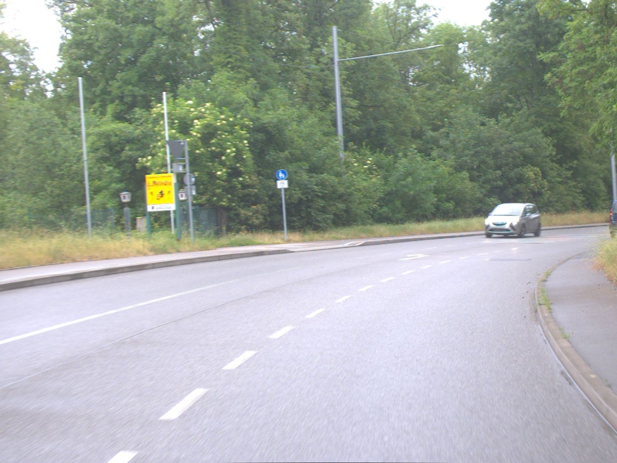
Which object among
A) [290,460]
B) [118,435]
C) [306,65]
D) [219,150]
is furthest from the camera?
[306,65]

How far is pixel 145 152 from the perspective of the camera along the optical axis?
2139 inches

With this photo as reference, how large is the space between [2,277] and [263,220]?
2987 cm

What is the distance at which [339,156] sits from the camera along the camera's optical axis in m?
60.8

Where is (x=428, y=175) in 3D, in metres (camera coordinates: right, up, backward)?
(7.03, 3.26, -77.48)

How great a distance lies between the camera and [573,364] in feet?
41.2

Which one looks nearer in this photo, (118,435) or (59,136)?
(118,435)

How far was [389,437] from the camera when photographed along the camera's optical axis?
29.2 ft

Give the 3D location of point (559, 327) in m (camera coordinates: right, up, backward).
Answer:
(3.01, -1.14, -15.79)

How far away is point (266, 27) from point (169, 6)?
509cm

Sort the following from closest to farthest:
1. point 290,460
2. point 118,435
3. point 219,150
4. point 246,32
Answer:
point 290,460 < point 118,435 < point 219,150 < point 246,32

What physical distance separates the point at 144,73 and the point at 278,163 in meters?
13.6

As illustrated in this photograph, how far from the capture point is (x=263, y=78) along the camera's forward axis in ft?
189

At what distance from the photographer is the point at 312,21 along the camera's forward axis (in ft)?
223

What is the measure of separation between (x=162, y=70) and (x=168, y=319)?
5036 cm

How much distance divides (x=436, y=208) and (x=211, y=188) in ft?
86.9

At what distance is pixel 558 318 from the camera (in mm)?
17020

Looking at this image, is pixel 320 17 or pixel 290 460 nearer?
pixel 290 460

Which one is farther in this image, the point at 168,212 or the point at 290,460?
the point at 168,212

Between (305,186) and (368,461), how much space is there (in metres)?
48.6

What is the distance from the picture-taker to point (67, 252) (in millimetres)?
33797

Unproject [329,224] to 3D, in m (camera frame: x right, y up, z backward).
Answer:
(0.97, 0.31, -60.48)

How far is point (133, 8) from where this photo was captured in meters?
70.7
